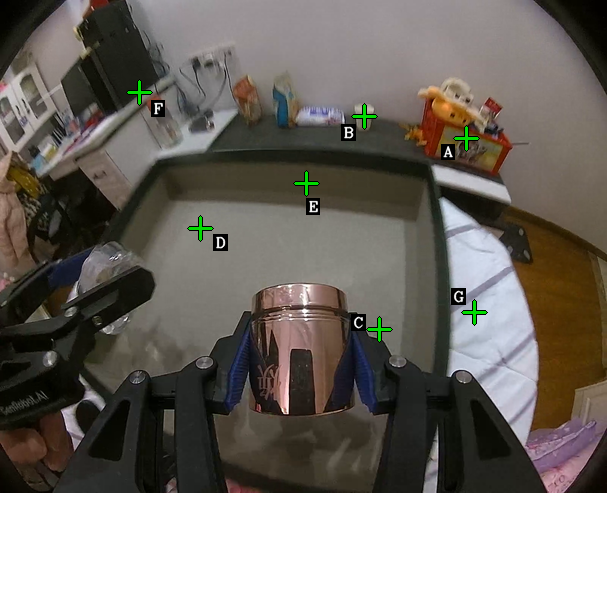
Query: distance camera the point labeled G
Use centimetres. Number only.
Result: 14.7
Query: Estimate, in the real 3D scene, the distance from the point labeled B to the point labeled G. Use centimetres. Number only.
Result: 82.7
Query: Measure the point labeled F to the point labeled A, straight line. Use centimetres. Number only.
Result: 131.0
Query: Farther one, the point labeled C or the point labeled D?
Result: point labeled D
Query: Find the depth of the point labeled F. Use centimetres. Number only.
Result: 64.2
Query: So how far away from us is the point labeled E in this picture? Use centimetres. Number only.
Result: 20.4
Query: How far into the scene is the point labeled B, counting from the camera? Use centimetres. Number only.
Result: 73.0
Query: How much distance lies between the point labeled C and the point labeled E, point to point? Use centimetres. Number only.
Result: 13.8
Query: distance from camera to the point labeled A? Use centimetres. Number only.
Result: 55.6
